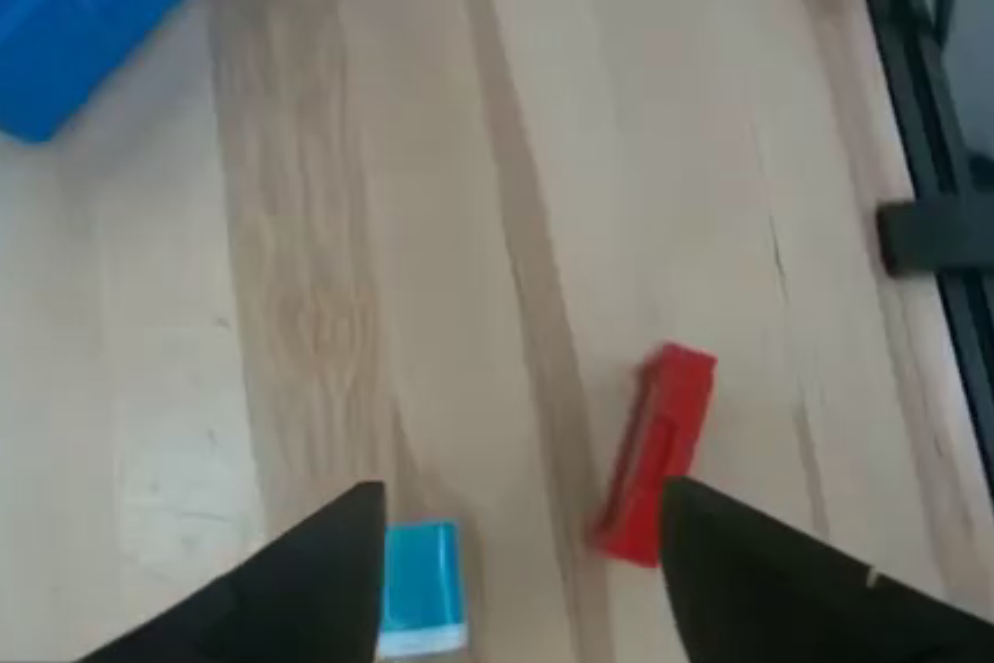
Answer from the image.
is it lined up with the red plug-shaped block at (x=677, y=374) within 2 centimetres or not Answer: no
